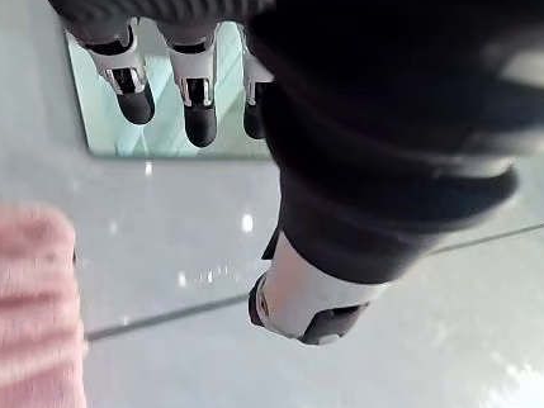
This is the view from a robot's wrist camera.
1. What distance is the point at (296, 261) from the camera at? Use cm. Return JSON.
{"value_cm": 10.0}
2. How far is the point at (440, 169) from where the picture was taken? Use cm. Return JSON.
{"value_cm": 6.9}
3. Estimate, in the real 3D scene, the distance from the point at (84, 18) to the point at (440, 169). Use cm. Return JSON.
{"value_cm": 8.3}
4. depth from camera for the point at (18, 121)
Use cm. Return JSON.
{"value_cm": 41.1}
5. closer one? the point at (79, 3) / the point at (245, 325)
Return JSON.
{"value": "point at (79, 3)"}
